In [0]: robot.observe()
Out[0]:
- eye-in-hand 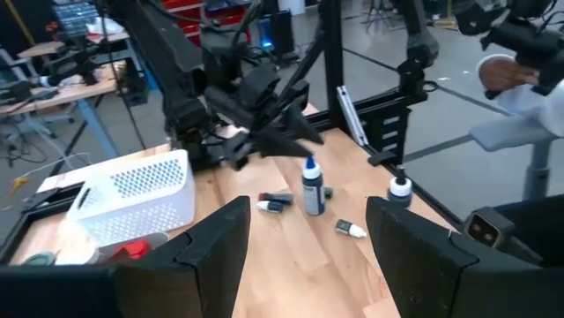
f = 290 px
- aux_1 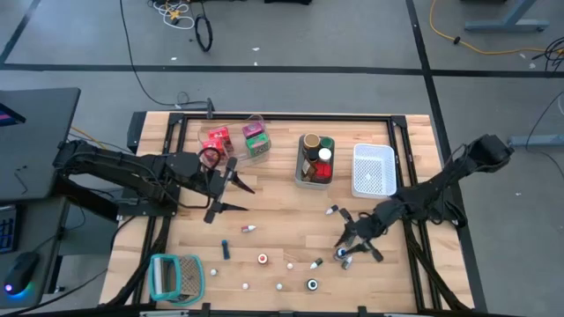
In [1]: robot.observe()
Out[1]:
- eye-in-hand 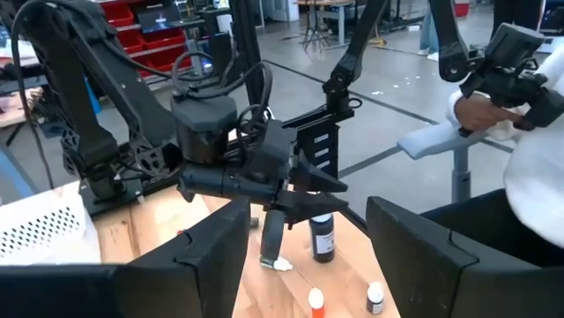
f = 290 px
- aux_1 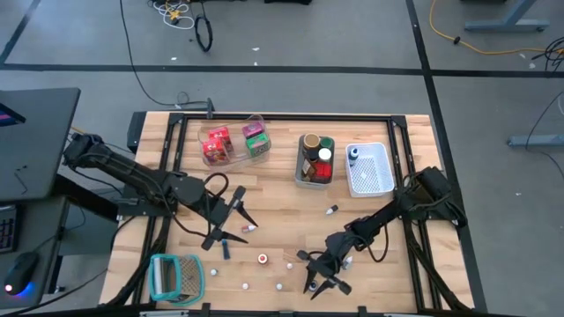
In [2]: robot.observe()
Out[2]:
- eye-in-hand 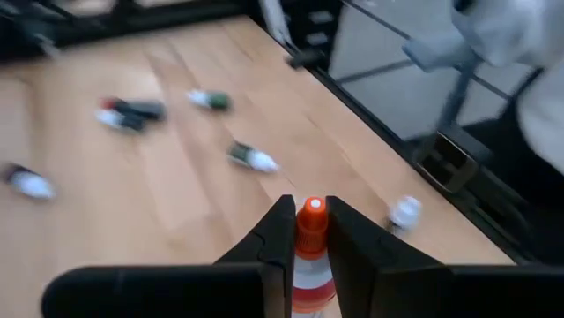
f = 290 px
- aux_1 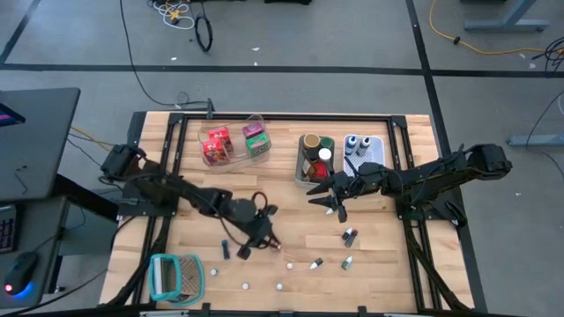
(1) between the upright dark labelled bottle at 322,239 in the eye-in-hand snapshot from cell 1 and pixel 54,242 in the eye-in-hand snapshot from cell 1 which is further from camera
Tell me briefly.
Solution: Pixel 54,242 in the eye-in-hand snapshot from cell 1, by depth.
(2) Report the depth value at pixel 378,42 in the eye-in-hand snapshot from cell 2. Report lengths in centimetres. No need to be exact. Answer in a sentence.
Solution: The depth is 231 centimeters.
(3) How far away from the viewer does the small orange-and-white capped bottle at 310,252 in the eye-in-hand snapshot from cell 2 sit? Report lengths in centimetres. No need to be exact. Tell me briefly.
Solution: Roughly 10 centimeters from the viewpoint.
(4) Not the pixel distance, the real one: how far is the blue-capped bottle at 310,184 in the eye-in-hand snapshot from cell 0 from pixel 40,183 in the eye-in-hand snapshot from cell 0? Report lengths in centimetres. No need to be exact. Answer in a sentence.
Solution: I'd say 281 centimeters.
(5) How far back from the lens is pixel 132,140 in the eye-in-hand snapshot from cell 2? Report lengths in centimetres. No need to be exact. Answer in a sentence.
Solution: I'd estimate 30 centimeters.
